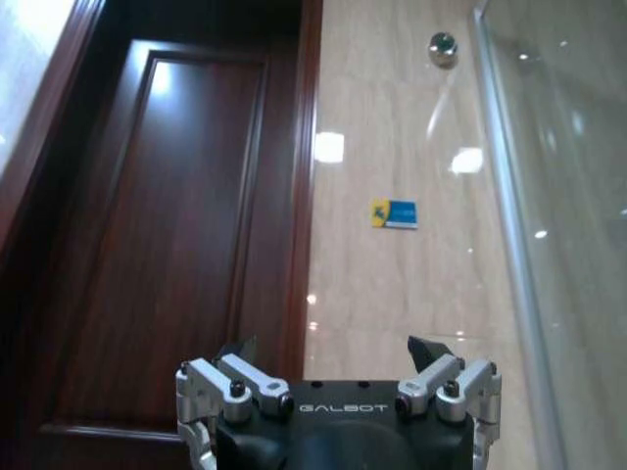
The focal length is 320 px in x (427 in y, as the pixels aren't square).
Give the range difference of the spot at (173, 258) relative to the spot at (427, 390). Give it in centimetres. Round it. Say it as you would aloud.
seventy-seven centimetres
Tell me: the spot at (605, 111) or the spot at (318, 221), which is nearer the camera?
the spot at (605, 111)
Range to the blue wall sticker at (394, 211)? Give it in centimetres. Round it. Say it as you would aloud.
eighty-five centimetres
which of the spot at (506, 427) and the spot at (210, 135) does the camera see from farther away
the spot at (210, 135)
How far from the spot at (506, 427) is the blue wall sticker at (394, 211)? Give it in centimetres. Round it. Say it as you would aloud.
forty-four centimetres
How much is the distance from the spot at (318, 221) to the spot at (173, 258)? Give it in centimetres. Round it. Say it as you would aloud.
forty-two centimetres
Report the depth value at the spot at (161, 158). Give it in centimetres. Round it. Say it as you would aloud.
one hundred one centimetres
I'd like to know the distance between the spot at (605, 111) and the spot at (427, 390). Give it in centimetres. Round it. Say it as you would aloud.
seventy-one centimetres
